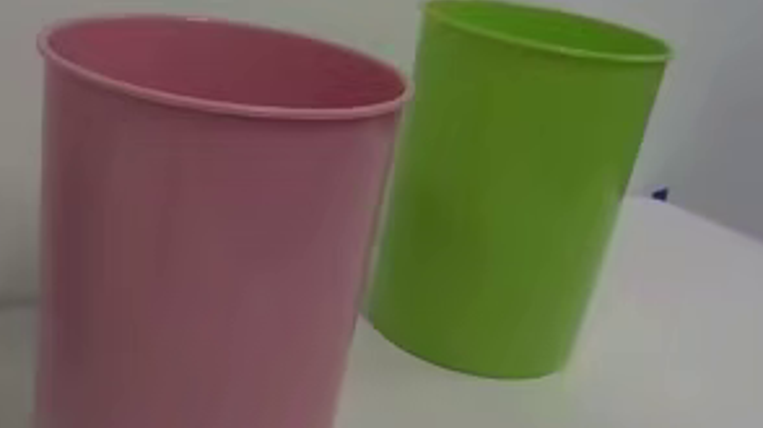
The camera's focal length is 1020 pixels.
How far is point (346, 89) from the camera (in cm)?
50.9
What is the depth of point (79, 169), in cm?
40.6
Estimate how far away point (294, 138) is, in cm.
37.9
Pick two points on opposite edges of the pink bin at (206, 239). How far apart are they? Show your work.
True span ≈ 14.0 cm
Opposite edges: (42, 288), (361, 292)
Span in pixels = √((361 − 42)² + (292 − 288)²) = 319 px
